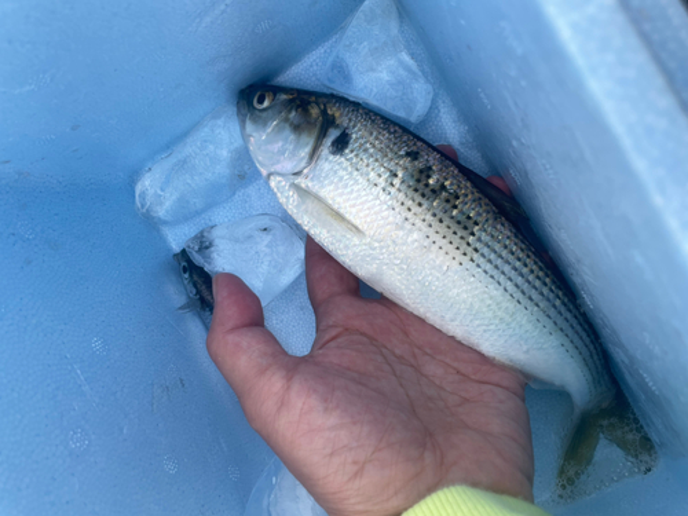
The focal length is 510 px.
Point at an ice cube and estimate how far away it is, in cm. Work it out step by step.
Pixel: (197, 171)
Edge pixels: (146, 215), (238, 132)
Size in pixels = sqrt((238 - 146)^2 + (215 - 132)^2) = 124 px
Real size ≈ 5.5 cm
Distance = focal length * real size / size in pixels = 510 * 5.5 / 124 = 22.6 cm
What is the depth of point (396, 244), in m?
0.174
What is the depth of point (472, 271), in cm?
17.3
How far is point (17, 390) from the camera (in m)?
0.159
